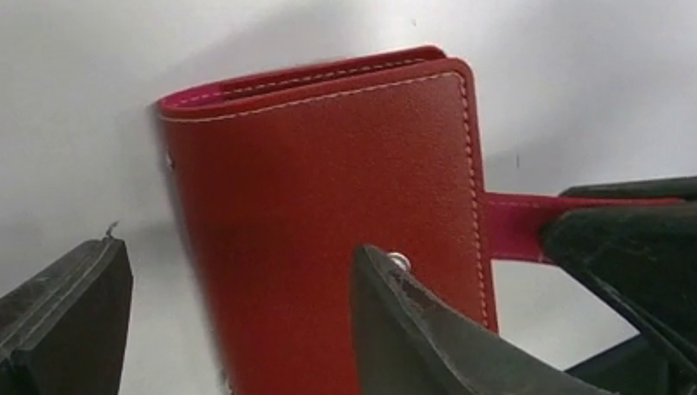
how far apart point column 683, row 167 and the holder at column 330, row 243
Reply in plain English. Looks like 0.268 m.
What's the z-distance of the holder at column 330, row 243 from the camera? Reply in plain English. It's 0.172 m away.
Where along the depth axis is point column 683, row 167, counting from the camera? Reply in plain English. I'd estimate 0.382 m.
Is it point column 387, row 324 or point column 146, row 125 that's farther from the camera? Reply in plain English. Farther: point column 146, row 125
Need depth of point column 482, row 295 from the camera. Reply in plain English. 0.188 m from the camera.
How far away from the viewer does point column 637, row 276 sit? Reply in plain English. 0.189 m, roughly.
How far away does point column 97, row 184 sit from the point where this was shot? Reply in plain English. Roughly 0.181 m.
Quick one: depth of point column 385, row 304? Reply in plain English. The camera is 0.109 m from point column 385, row 304.
